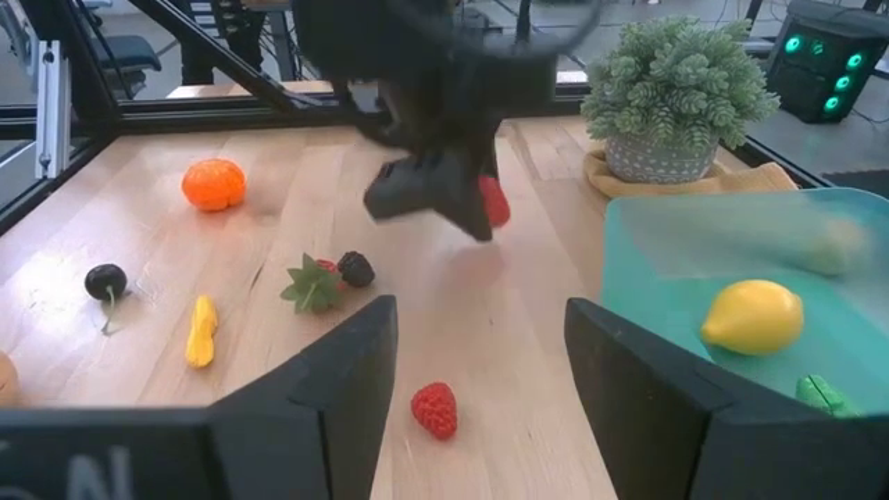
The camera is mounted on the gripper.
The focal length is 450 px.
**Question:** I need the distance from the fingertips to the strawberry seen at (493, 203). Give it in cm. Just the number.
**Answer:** 22.7

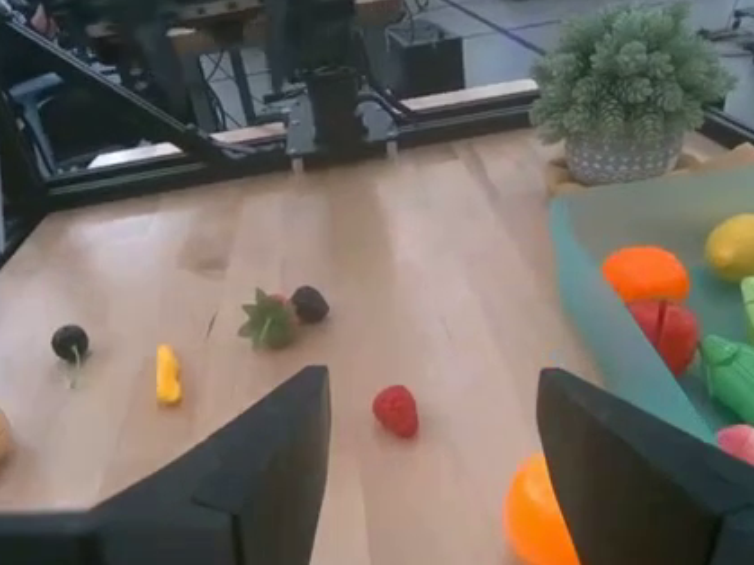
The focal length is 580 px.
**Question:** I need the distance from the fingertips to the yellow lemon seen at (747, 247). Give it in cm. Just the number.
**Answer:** 33.2

